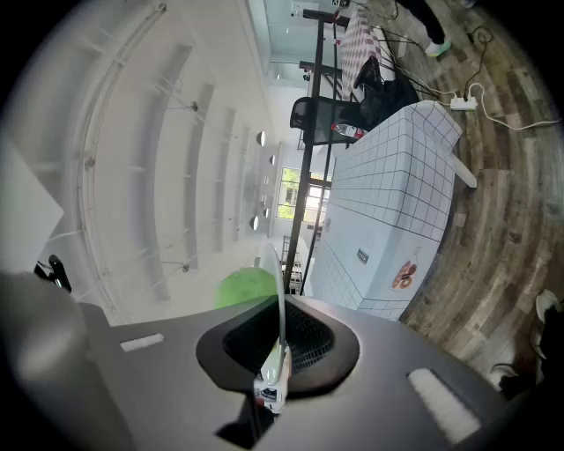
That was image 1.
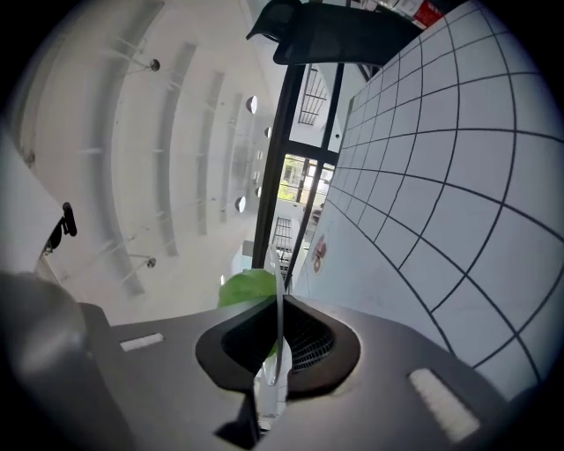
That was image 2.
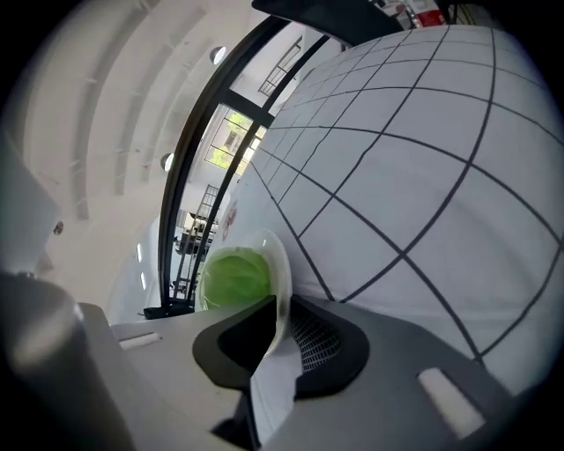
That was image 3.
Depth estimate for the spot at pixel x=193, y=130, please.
Roughly 36.4 cm from the viewpoint.
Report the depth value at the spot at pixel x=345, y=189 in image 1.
Somewhere near 81.5 cm.
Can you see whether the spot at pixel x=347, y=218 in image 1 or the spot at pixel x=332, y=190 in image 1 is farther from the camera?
The spot at pixel x=332, y=190 in image 1 is further away.
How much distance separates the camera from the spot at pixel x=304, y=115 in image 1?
About 88.8 cm from the camera.
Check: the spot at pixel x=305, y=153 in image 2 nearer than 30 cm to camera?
no
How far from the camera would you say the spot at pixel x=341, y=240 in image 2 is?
It's 36.7 cm away.
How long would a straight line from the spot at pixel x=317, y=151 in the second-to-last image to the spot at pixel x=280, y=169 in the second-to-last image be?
That's roughly 18.5 cm.
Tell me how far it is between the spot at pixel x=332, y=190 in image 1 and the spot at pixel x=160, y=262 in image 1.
approx 344.1 cm
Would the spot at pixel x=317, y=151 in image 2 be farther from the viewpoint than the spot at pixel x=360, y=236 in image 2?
yes
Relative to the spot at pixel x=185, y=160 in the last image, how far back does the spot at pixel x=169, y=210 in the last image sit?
Just about 6.8 cm.
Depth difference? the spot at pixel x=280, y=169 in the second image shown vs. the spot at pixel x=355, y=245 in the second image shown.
About 27.8 cm.
